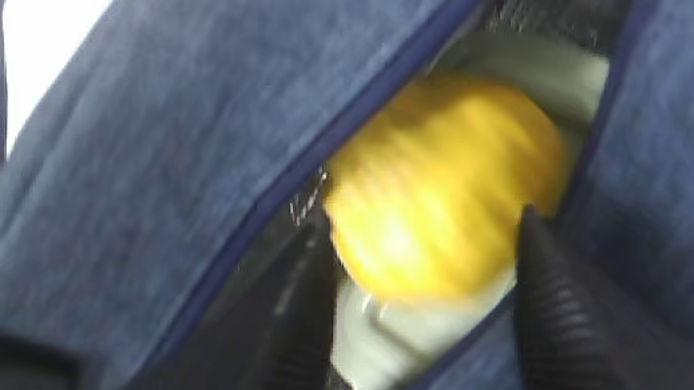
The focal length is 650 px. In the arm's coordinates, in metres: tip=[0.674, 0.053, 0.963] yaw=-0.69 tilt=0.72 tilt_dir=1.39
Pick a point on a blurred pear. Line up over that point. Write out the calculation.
Blurred pear: pixel (441, 183)
Spot straight below the gripper: (424, 262)
Offset right in the image ≈ 0.006 m
Offset up in the image ≈ 0.014 m
Image right, in the arm's axes = (cos(yaw), sin(yaw)) = (cos(-0.69), sin(-0.69)) = (0.771, -0.637)
Image up, in the arm's axes = (-sin(yaw), cos(yaw)) = (0.637, 0.771)
Move = offset right · image right + offset up · image up = 0.006 · (0.771, -0.637) + 0.014 · (0.637, 0.771) = (0.014, 0.007) m
Goal = tip + move = (0.674, 0.053) + (0.014, 0.007) = (0.688, 0.060) m
Length of the move = √(0.014² + 0.007²) = 0.016 m
Lined up to begin with (within 0.02 m)? 0.016 < 0.02, so yes
